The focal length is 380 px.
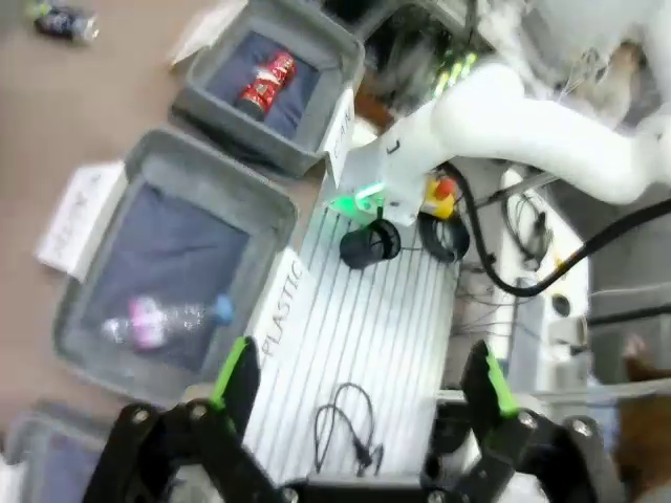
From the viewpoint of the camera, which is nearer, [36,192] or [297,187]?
[36,192]

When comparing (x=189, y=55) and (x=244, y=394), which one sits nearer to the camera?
(x=244, y=394)

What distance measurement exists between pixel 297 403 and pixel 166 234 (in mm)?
386

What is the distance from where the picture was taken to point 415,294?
865mm

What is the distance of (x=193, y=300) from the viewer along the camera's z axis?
457 millimetres

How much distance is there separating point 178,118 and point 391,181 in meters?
0.429

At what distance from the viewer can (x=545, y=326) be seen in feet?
3.121

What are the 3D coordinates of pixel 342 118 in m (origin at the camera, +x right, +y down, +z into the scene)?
(0.009, -0.204, 0.534)

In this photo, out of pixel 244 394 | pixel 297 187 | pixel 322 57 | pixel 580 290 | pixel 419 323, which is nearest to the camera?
pixel 244 394

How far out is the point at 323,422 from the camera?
66.9cm

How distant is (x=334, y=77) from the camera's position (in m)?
0.637

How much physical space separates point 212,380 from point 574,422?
0.428 meters

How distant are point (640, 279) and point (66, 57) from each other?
2.911 metres

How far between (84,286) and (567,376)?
109.1 centimetres

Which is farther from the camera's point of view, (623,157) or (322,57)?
(322,57)

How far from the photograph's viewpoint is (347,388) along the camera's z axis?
2.344 ft

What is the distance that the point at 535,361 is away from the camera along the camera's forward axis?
2.911 ft

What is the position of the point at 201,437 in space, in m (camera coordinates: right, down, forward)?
(-0.034, 0.045, 0.084)

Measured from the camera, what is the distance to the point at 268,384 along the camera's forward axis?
2.088 ft

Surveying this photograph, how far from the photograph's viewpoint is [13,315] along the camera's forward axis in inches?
12.99

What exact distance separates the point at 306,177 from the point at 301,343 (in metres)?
0.302

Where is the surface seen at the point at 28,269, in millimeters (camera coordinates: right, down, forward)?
(-373, 15, 353)

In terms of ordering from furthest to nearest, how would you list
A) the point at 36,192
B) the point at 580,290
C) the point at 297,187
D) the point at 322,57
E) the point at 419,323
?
1. the point at 580,290
2. the point at 419,323
3. the point at 322,57
4. the point at 297,187
5. the point at 36,192
